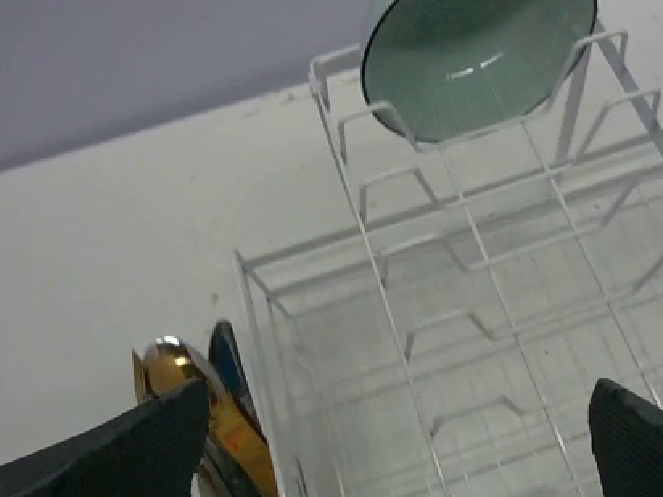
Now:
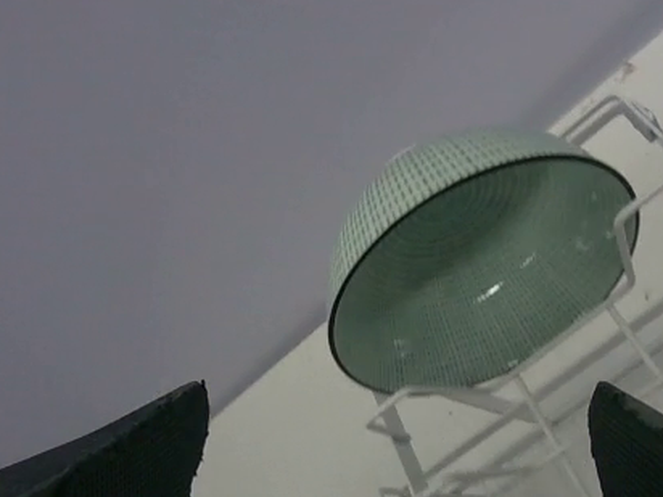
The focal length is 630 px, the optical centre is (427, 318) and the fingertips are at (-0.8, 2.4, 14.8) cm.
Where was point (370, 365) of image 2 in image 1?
[373, 83]
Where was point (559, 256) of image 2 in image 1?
[513, 67]
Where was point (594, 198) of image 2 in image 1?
[564, 18]
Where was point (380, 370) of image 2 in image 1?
[378, 85]
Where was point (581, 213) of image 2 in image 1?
[549, 30]
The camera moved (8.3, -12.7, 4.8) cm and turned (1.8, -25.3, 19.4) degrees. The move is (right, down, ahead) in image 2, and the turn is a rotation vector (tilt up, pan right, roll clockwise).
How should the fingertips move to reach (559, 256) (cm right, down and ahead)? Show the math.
In image 1: (513, 67)
Lens distortion: small
Without the rotation = (513, 67) rotated by (-1.8, 25.3, -19.4) degrees = (721, -11)
Parallax in y = -11 - 256 = -267 px
Pixels from centre = -11 - 318 = -329 px
Depth = (focal length * move down - pixels from centre * move ahead) / parallax = (630 * (-12.7) - (-329) * 4.8) / (-267) = (-8001 - (-1579.2)) / (-267) = -6421.8 / (-267) = 24.1 cm
Right of the camera = (x - centre x) * depth / focal length = (559 - 427) * 24.1 / 630 = 5.0 cm
Down from the camera = (y - centre y) * depth / focal length = (256 - 318) * 24.1 / 630 = -2.4 cm
From the fingertips = (right, down, depth) - fingertips = (5.0, -2.4, 24.1) - (-0.8, 2.4, 14.8) = (5.8, -4.8, 9.3) cm
Between the fingers? no
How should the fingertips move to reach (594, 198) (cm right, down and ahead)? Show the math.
In image 1: (564, 18)
Lens distortion: small
Without the rotation = (564, 18) rotated by (-1.8, 25.3, -19.4) degrees = (762, -93)
Parallax in y = -93 - 198 = -291 px
Pixels from centre = -93 - 318 = -411 px
Depth = (focal length * move down - pixels from centre * move ahead) / parallax = (630 * (-12.7) - (-411) * 4.8) / (-291) = (-8001 - (-1972.8)) / (-291) = -6028.2 / (-291) = 20.7 cm
Right of the camera = (x - centre x) * depth / focal length = (594 - 427) * 20.7 / 630 = 5.5 cm
Down from the camera = (y - centre y) * depth / focal length = (198 - 318) * 20.7 / 630 = -3.9 cm
From the fingertips = (right, down, depth) - fingertips = (5.5, -3.9, 20.7) - (-0.8, 2.4, 14.8) = (6.3, -6.3, 5.9) cm
Between the fingers? no
